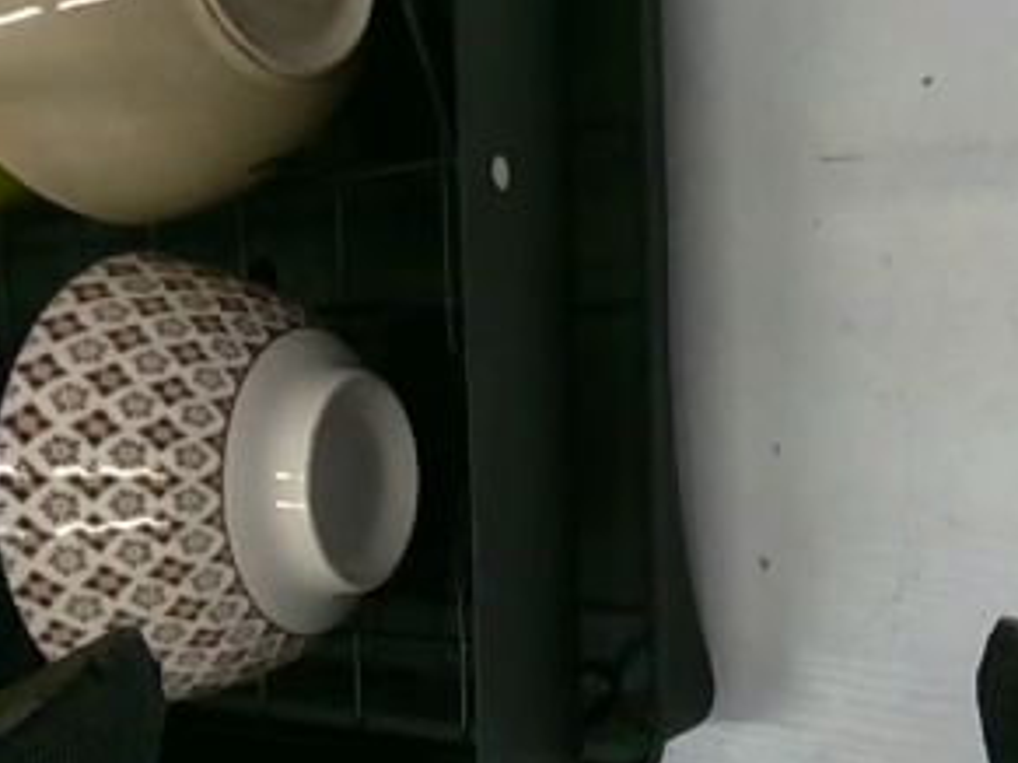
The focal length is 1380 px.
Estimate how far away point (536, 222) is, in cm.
32.1
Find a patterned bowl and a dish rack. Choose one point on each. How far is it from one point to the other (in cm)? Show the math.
Patterned bowl: pixel (201, 481), depth ≈ 30.0 cm
Dish rack: pixel (467, 229), depth ≈ 29.6 cm
Gap in the image plane ≈ 8.0 cm
Depth gap = 30.0 - 29.6 = 0.4 cm
Total distance = √(gap in the image plane² + depth gap²) = √(8.0² + 0.4²) = 8.0 cm
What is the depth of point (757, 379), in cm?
37.4
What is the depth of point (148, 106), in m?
0.304
